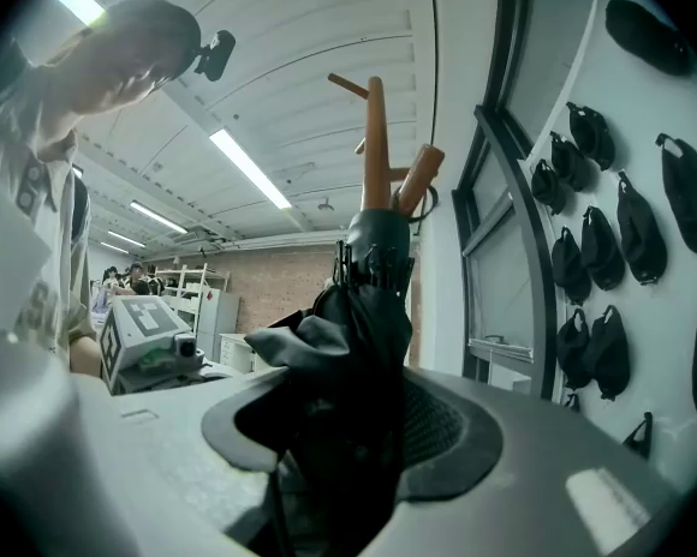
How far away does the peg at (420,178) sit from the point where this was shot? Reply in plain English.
Looks like 0.11 m.

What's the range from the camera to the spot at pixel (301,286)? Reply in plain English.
Close to 3.18 m.

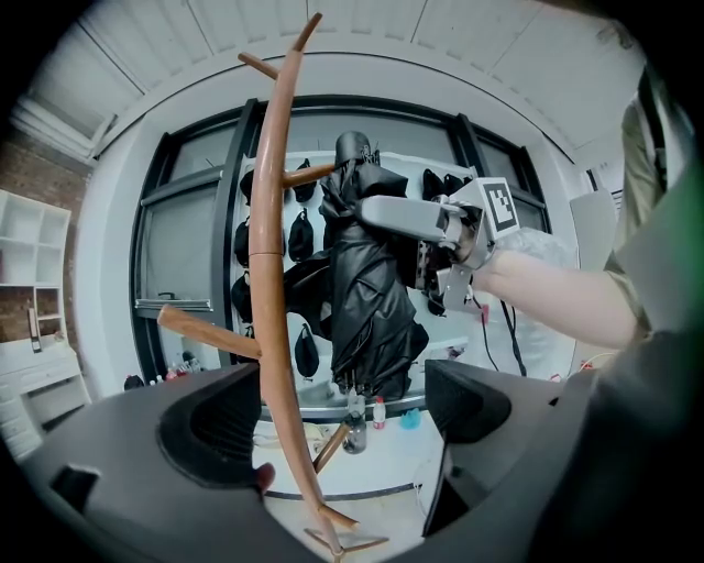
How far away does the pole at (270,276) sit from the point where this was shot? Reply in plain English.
Looks like 0.14 m.

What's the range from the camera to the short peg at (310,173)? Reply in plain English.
Close to 0.17 m.

